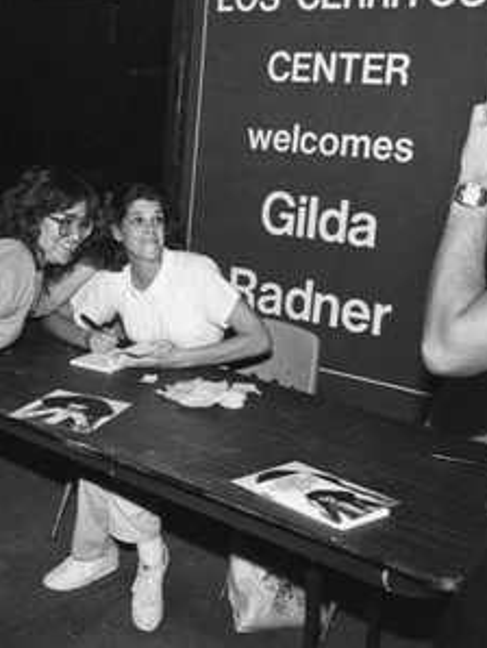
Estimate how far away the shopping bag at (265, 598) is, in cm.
308.8
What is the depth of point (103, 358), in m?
3.236
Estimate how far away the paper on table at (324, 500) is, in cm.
214.1
